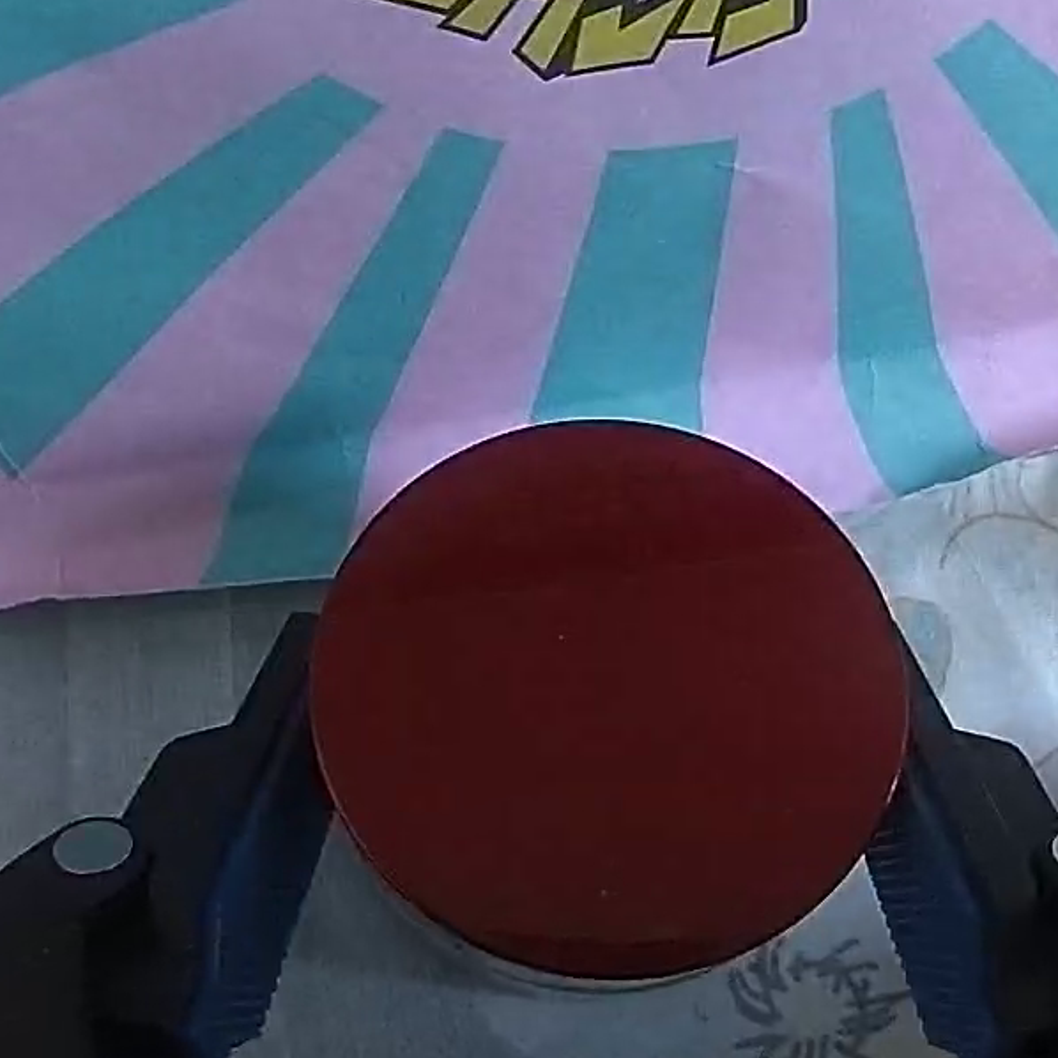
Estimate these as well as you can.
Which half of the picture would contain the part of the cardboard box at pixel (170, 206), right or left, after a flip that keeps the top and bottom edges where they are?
Right
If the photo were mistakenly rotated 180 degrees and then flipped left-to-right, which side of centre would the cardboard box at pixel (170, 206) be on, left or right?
Left
